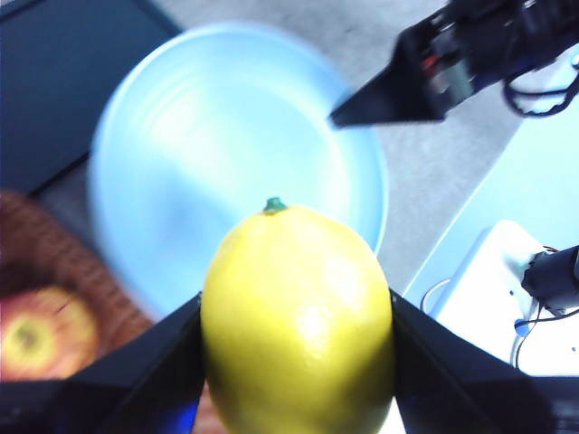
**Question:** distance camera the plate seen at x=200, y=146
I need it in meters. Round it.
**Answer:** about 0.29 m

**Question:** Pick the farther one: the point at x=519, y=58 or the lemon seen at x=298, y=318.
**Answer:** the point at x=519, y=58

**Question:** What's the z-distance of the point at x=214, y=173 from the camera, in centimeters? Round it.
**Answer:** about 29 cm

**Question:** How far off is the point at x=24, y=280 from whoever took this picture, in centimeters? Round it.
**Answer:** about 31 cm

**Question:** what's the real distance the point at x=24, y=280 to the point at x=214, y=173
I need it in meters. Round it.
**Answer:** about 0.17 m

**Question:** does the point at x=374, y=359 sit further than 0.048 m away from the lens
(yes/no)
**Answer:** yes

